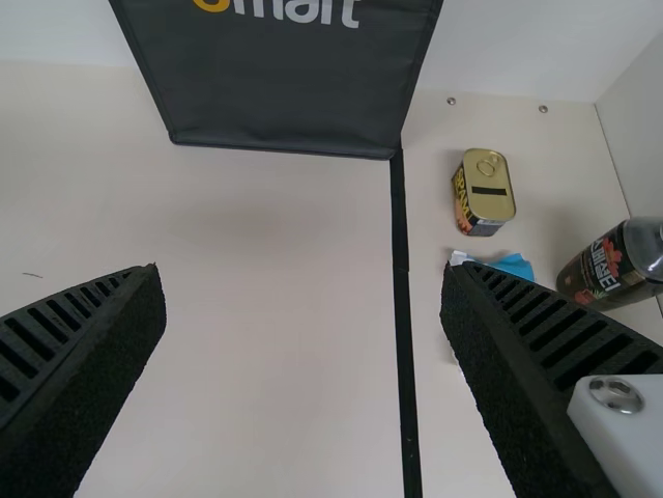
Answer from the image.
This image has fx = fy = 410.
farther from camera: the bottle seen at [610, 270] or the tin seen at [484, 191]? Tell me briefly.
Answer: The tin, it's more distant.
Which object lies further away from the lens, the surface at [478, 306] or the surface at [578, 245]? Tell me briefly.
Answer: The surface at [578, 245] lies farther out.
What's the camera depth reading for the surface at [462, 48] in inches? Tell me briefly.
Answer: I'd estimate 21.3 inches.
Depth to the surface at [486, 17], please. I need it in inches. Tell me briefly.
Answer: It's 19.7 inches away.
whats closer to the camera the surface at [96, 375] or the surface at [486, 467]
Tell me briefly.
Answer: Looks like the surface at [96, 375].
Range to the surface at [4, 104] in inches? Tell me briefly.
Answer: Looks like 21.1 inches.
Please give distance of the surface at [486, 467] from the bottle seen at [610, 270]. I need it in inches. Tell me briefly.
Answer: Around 9.0 inches.
